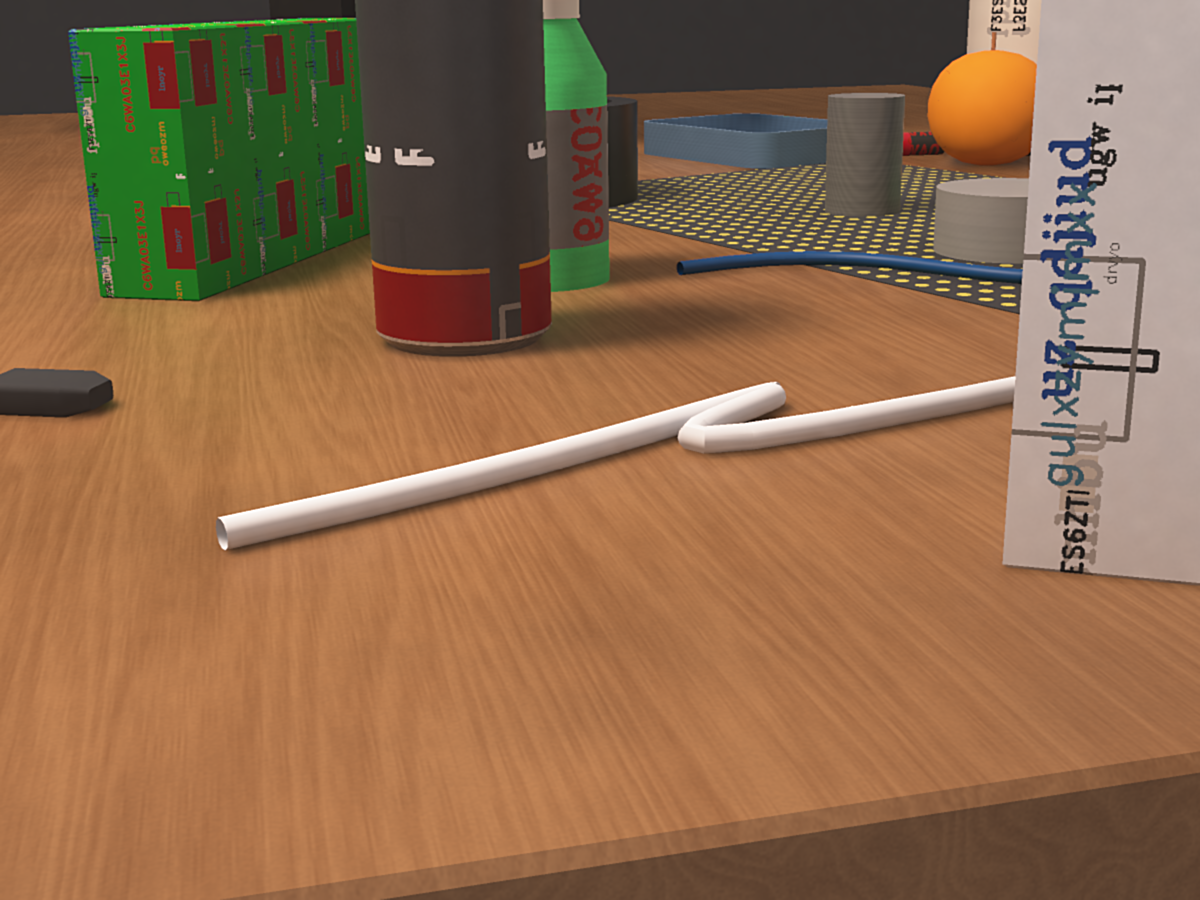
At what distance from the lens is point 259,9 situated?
2.730 m

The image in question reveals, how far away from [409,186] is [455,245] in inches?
0.81

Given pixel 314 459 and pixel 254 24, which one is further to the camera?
pixel 254 24

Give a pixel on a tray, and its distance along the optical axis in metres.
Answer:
(739, 142), 0.861 metres

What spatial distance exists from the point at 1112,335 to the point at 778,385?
4.95 inches

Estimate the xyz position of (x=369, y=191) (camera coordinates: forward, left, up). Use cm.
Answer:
(42.3, 6.7, 7.5)

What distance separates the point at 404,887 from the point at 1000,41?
81.4cm

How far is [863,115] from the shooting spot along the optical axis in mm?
655

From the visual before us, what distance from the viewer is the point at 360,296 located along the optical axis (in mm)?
513

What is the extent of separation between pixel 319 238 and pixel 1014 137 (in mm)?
423

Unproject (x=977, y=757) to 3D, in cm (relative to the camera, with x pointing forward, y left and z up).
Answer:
(19.9, -5.1, -4.2)

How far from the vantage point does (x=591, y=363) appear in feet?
1.359

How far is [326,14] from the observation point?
963mm

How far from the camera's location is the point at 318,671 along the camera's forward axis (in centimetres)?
22.8

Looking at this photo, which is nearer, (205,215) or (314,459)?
(314,459)

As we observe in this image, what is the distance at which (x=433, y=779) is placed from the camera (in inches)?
7.71

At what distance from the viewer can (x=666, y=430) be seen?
1.112ft

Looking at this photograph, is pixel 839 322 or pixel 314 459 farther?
pixel 839 322
